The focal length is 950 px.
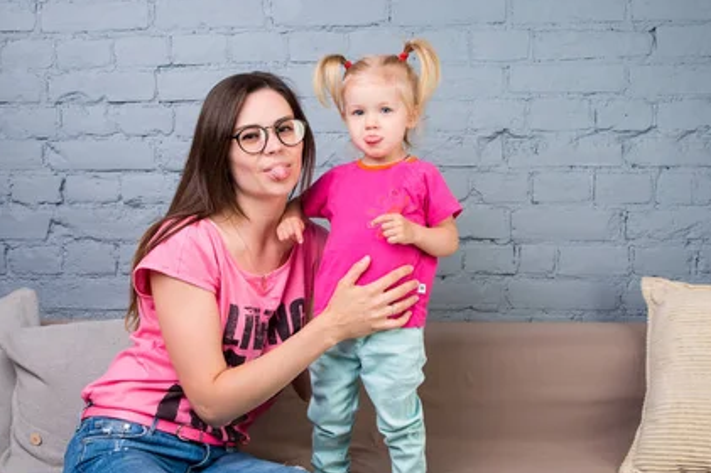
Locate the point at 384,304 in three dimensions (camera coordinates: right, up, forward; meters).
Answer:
(0.06, -0.14, 1.91)

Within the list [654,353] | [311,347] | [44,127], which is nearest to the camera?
[311,347]

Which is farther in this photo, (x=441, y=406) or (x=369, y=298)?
(x=441, y=406)

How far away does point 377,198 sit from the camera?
6.64ft

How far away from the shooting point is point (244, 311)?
6.28 ft

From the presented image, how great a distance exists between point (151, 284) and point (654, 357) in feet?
3.92

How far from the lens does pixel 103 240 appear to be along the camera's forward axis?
2684 millimetres

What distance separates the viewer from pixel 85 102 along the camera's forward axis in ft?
8.70

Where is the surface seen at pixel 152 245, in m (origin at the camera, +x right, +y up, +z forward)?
(-0.39, -0.02, 1.85)

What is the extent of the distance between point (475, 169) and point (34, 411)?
4.20 ft

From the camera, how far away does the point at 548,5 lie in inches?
100

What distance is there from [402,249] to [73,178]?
3.71 ft

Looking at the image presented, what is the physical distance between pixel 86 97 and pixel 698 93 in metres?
1.66

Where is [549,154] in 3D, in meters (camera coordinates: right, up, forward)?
(0.52, 0.22, 2.57)

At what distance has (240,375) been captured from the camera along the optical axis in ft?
5.81

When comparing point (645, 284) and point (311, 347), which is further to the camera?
point (645, 284)

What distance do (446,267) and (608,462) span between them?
67 cm

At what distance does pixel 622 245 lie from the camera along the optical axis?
8.50 feet

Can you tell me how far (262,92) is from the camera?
195cm

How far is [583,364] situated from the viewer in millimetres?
2412

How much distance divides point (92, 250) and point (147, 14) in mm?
675

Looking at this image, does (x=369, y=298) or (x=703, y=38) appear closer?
(x=369, y=298)

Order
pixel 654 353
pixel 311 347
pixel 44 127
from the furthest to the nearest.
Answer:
pixel 44 127 → pixel 654 353 → pixel 311 347
